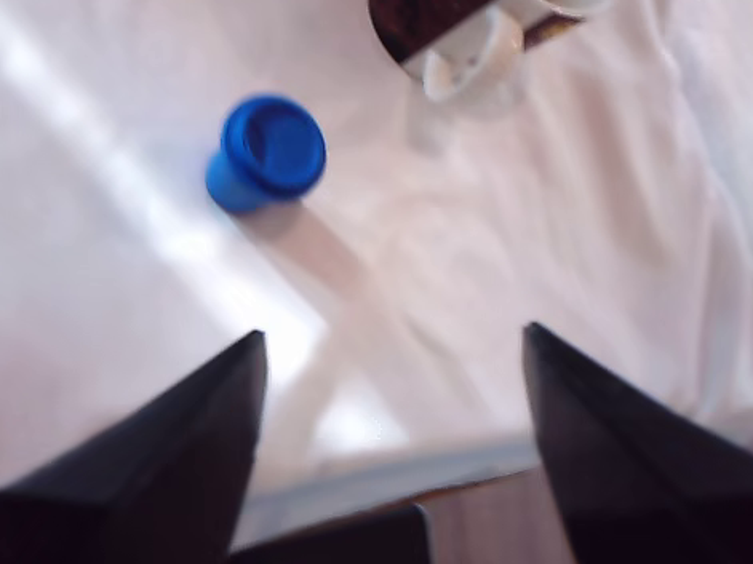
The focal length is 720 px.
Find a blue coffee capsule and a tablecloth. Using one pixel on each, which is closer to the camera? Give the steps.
Blue coffee capsule: pixel (267, 154), depth ~ 23.7 cm
Tablecloth: pixel (614, 166), depth ~ 38.2 cm
Compare the depths: 23.7 < 38.2
Answer: blue coffee capsule
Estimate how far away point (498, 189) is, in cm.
34.1
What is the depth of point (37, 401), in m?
0.23
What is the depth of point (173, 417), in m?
0.10
